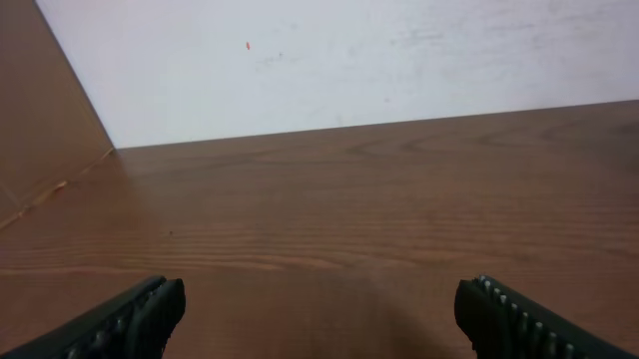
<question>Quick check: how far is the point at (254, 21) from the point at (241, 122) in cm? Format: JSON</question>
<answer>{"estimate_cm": 18.6}</answer>
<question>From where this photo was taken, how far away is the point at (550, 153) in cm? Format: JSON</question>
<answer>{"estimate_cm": 44.3}</answer>
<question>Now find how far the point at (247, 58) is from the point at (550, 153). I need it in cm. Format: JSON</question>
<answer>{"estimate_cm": 49.7}</answer>
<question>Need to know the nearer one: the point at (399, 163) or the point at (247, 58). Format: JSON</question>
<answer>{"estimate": "point at (399, 163)"}</answer>
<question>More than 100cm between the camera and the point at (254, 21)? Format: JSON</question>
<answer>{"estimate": false}</answer>
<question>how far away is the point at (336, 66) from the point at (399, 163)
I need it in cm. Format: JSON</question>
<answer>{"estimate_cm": 21.1}</answer>
